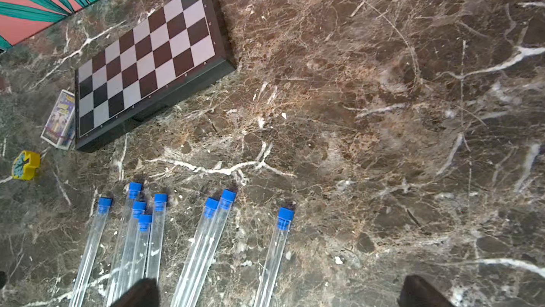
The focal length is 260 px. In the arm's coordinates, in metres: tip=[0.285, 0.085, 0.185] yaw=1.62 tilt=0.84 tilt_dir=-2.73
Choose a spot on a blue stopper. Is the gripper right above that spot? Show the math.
Blue stopper: pixel (286, 213)
Where the gripper would land: (344, 250)
Error right in the picture ≈ -0.057 m
Error up in the picture ≈ 0.032 m
Picture right, in the arm's axes = (cos(yaw), sin(yaw)) = (cos(1.62), sin(1.62)) = (-0.049, 0.999)
Picture up, in the arm's axes = (-sin(yaw), cos(yaw)) = (-0.999, -0.049)
Move = error right × picture right + error up × picture up = -0.057 × (-0.049, 0.999) + 0.032 × (-0.999, -0.049) = (-0.029, -0.059) m
Goal = tip + move = (0.285, 0.085) + (-0.029, -0.059) = (0.256, 0.026) m
Length of the move = √((-0.029)² + (-0.059)²) = 0.066 m
Lined up (within 0.02 m)? 0.066 ≥ 0.02, so no
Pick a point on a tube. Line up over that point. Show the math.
Tube: pixel (105, 202)
Where the gripper would land: (344, 250)
Error right in the picture ≈ -0.338 m
Error up in the picture ≈ 0.051 m
Picture right, in the arm's axes = (cos(yaw), sin(yaw)) = (cos(1.62), sin(1.62)) = (-0.049, 0.999)
Picture up, in the arm's axes = (-sin(yaw), cos(yaw)) = (-0.999, -0.049)
Move = error right × picture right + error up × picture up = -0.338 × (-0.049, 0.999) + 0.051 × (-0.999, -0.049) = (-0.034, -0.340) m
Goal = tip + move = (0.285, 0.085) + (-0.034, -0.340) = (0.251, -0.255) m
Length of the move = √((-0.034)² + (-0.340)²) = 0.342 m
Lined up before the move (within 0.02 m)? 0.342 ≥ 0.02, so no
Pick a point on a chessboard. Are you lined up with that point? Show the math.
Chessboard: pixel (171, 55)
Where the gripper would land: (344, 250)
Error right in the picture ≈ -0.216 m
Error up in the picture ≈ 0.233 m
Picture right, in the arm's axes = (cos(yaw), sin(yaw)) = (cos(1.62), sin(1.62)) = (-0.049, 0.999)
Picture up, in the arm's axes = (-sin(yaw), cos(yaw)) = (-0.999, -0.049)
Move = error right × picture right + error up × picture up = -0.216 × (-0.049, 0.999) + 0.233 × (-0.999, -0.049) = (-0.222, -0.227) m
Goal = tip + move = (0.285, 0.085) + (-0.222, -0.227) = (0.063, -0.142) m
Length of the move = √((-0.222)² + (-0.227)²) = 0.318 m
Lined up (within 0.02 m)? 0.318 ≥ 0.02, so no
